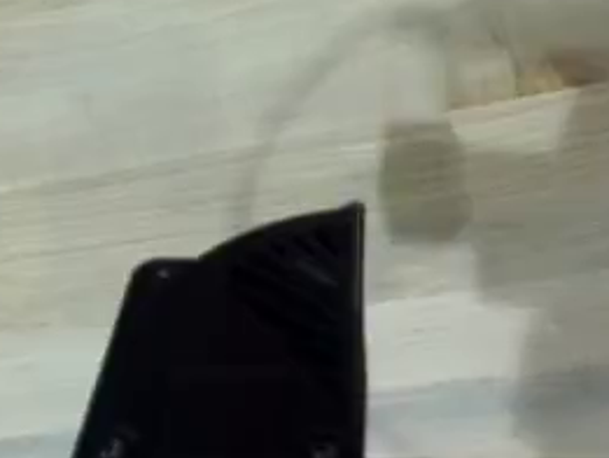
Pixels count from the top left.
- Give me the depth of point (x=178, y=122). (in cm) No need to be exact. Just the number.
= 46
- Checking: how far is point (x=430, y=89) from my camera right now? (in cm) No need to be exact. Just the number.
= 42
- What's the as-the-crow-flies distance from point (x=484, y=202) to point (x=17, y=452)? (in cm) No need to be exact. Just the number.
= 30
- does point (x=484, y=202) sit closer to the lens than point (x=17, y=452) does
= Yes
